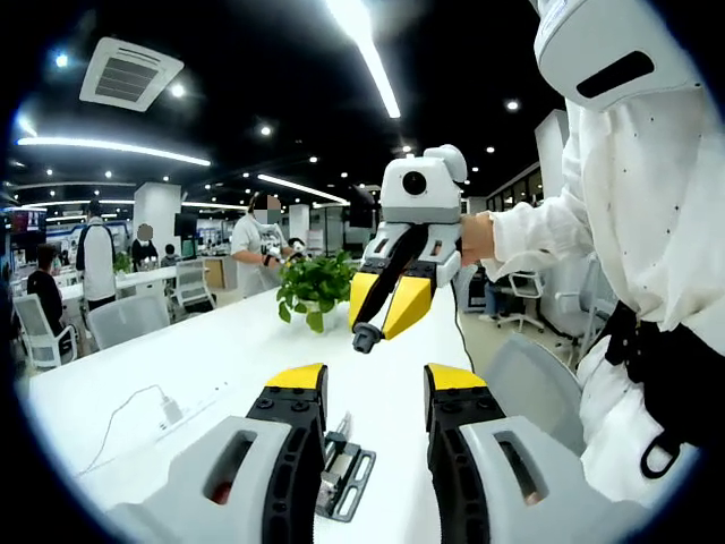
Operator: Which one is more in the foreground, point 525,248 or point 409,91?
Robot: Point 525,248
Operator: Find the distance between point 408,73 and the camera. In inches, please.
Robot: 81.5 inches
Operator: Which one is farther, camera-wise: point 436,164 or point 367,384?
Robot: Point 367,384
